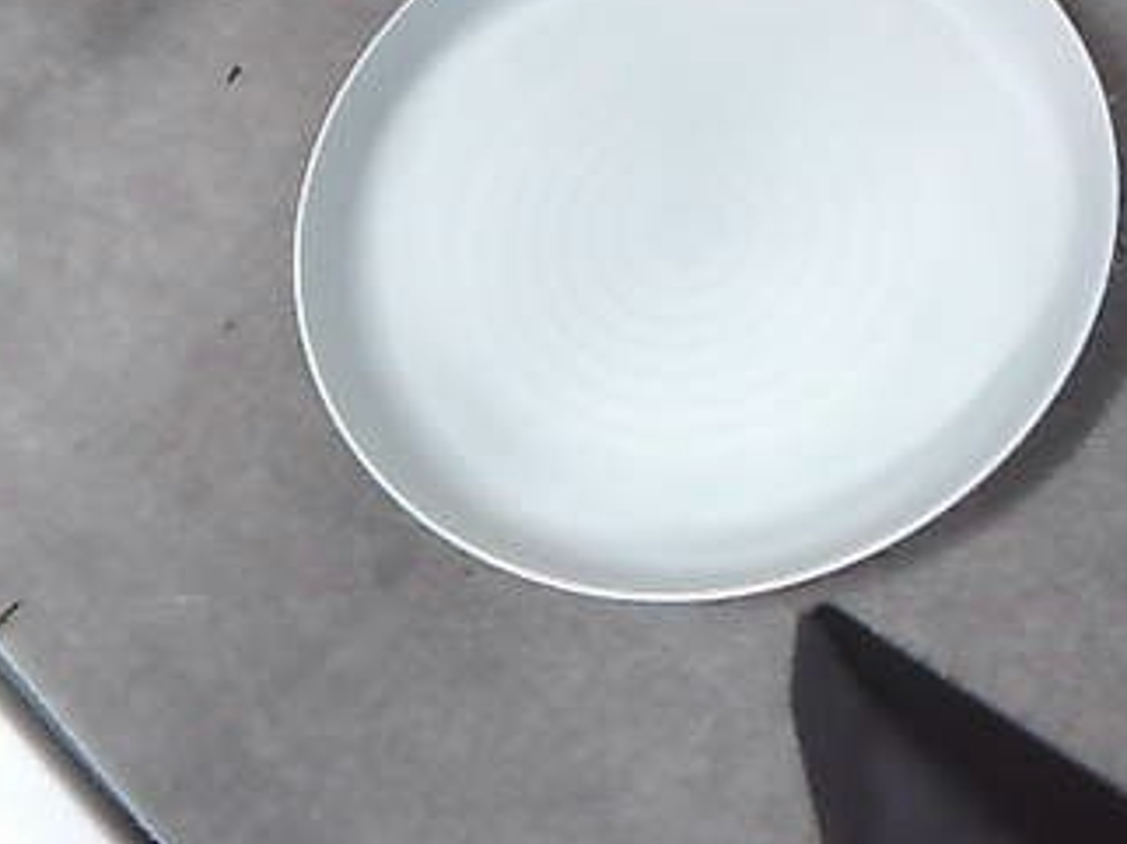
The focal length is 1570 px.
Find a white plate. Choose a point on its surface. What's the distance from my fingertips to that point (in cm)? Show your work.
Where the fingertips would meet: pixel (394, 661), depth ≈ 12.3 cm
White plate: pixel (708, 201), depth ≈ 37.2 cm
Ahead = object depth − fingertip depth = 37.2 − 12.3 = 24.9 cm
Right of the fingertips ≈ 7.6 cm
Down from the fingertips ≈ -4.9 cm
Total distance = √(ahead² + right² + down²) = √(24.9² + 7.6² + (-4.9)²) = 26.5 cm
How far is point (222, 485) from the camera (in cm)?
39.4
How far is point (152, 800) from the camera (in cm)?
36.8
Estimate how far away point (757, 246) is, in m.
0.36
